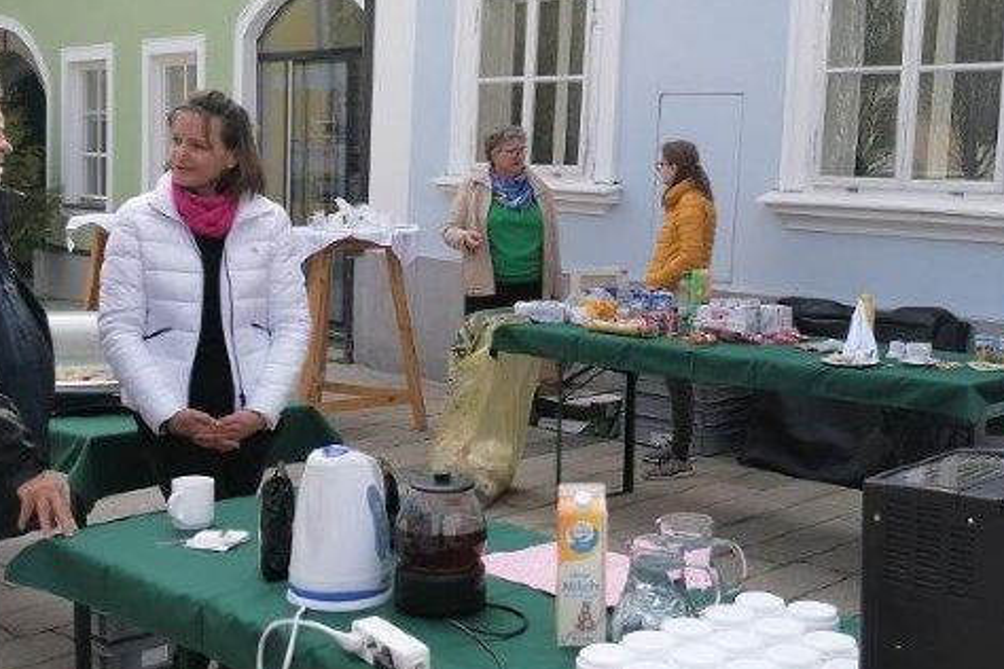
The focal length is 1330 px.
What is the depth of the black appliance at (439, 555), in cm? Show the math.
Opposite edges: (442, 472), (438, 620)
Actual span ≈ 22.5 cm
Span in the image = √((442 − 438)² + (620 − 472)²) = 148 px
Depth = focal length × actual span / span in the image = 1330 × 22.5 / 148 = 202.2 cm
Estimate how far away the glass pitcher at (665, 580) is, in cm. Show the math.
Opposite edges: (656, 532), (656, 629)
Actual span ≈ 14.2 cm
Span in the image = 629 − 532 = 97 px
Depth = focal length × actual span / span in the image = 1330 × 14.2 / 97 = 194.7 cm
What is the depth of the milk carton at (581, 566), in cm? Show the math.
Opposite edges: (582, 483), (581, 648)
Actual span ≈ 23.3 cm
Span in the image = √((582 − 581)² + (648 − 483)²) = 165 px
Depth = focal length × actual span / span in the image = 1330 × 23.3 / 165 = 187.8 cm
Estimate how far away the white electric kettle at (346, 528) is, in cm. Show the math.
Opposite edges: (349, 447), (337, 613)
Actual span ≈ 25.7 cm
Span in the image = √((349 − 337)² + (613 − 447)²) = 166 px
Depth = focal length × actual span / span in the image = 1330 × 25.7 / 166 = 205.9 cm
